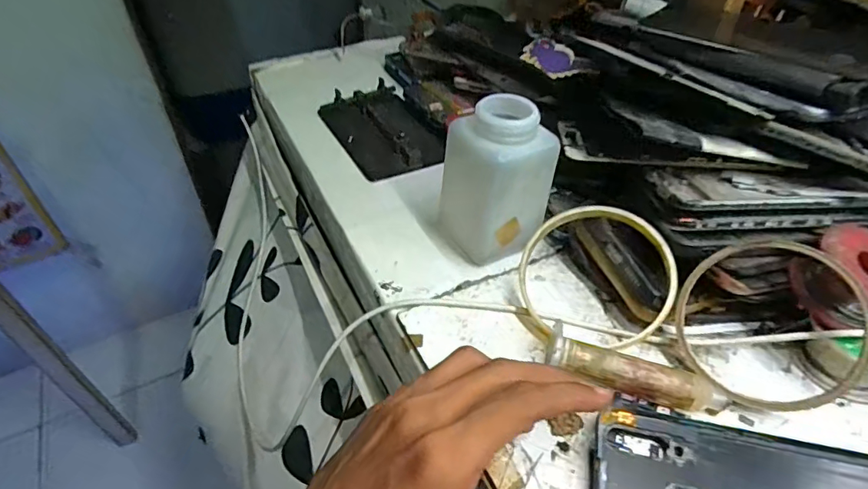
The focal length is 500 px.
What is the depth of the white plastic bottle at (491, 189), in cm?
30.9
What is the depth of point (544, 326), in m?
0.278
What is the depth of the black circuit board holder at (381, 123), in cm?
42.4
